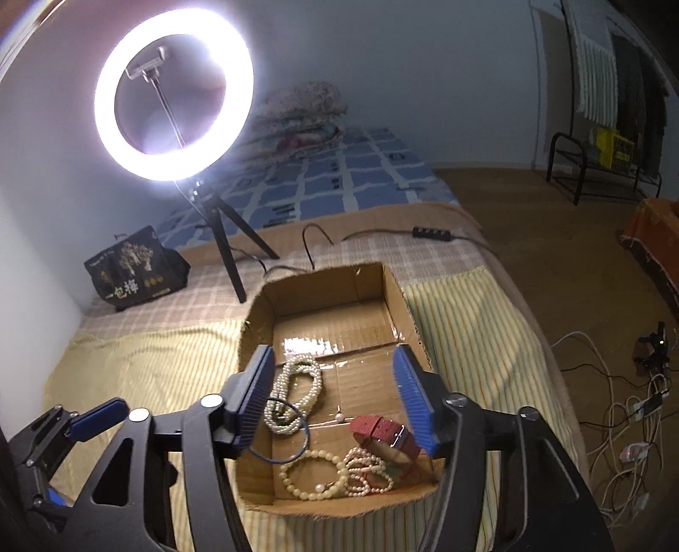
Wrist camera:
Input: I want to know how far the red-strapped watch at (382, 431) is from the camera.
Output: 17.0 centimetres.
Input: Determine whether the inline switch at (433, 234) is positioned at a distance of less than 22 centimetres from the camera.
Output: No.
Input: Next: depth of the open cardboard box at (399, 297) minus depth of the point at (449, 401).
Output: 20.6 centimetres.
Input: i need the depth for the tripod at (225, 246)
Output: 38.5 centimetres.
